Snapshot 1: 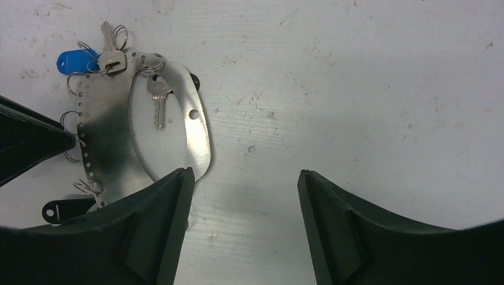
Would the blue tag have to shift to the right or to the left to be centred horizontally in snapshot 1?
Right
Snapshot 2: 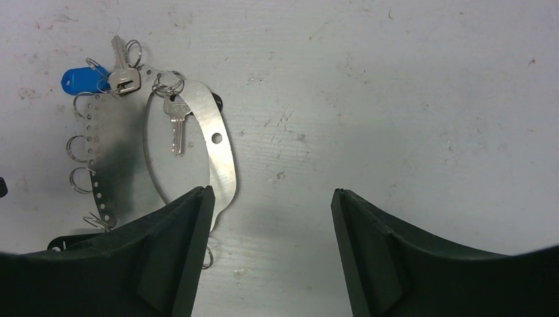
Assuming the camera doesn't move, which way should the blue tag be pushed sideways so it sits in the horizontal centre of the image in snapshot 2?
Right
